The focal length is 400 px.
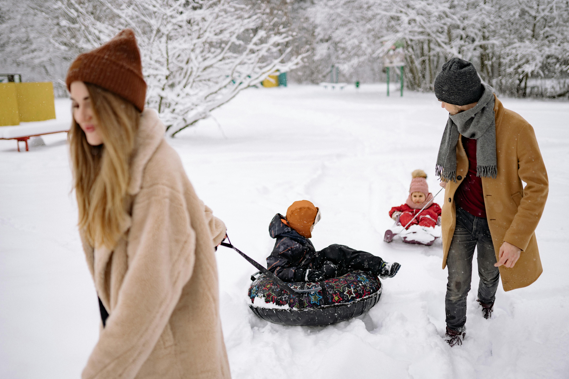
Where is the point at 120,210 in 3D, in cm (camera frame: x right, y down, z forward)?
(-49, 6, 120)

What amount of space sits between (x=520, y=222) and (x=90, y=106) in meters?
2.28

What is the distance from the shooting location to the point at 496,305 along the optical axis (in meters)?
3.29

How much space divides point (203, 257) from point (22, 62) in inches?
1314

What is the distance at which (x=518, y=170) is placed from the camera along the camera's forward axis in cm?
237

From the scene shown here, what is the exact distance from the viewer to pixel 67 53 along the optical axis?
19783 mm

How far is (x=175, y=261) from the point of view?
1.23 metres

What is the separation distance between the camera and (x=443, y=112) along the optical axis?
15.5 metres

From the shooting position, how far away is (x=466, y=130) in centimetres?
247

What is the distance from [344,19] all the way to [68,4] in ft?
50.9

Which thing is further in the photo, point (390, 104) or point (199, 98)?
point (390, 104)

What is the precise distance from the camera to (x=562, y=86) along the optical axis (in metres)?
18.6

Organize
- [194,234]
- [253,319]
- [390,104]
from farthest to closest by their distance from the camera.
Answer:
[390,104] > [253,319] > [194,234]

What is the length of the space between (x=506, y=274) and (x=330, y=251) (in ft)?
4.72

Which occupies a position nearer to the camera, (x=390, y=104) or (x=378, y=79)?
(x=390, y=104)

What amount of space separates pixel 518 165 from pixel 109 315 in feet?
7.58

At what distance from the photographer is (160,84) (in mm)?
11150

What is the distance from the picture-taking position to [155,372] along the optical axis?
1.32 meters

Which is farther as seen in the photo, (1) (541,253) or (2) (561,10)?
(2) (561,10)

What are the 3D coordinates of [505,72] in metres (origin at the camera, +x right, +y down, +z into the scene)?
(10.77, -5.69, 19.44)

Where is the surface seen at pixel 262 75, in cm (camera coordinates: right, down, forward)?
(-65, -331, 1172)

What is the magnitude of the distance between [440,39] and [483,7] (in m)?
2.56

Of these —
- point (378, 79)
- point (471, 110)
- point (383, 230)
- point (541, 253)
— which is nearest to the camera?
point (471, 110)
